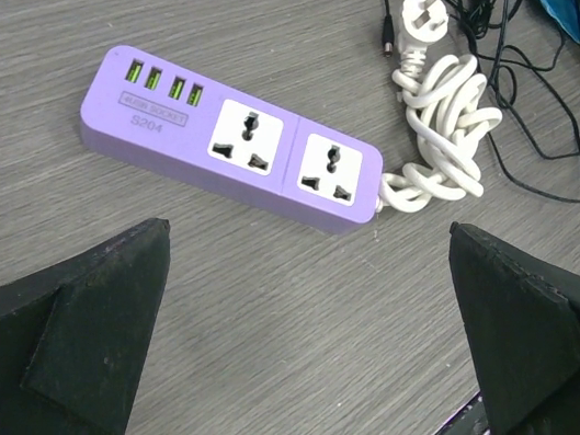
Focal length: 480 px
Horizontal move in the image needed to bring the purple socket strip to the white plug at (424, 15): right.
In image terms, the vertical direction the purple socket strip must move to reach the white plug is up.
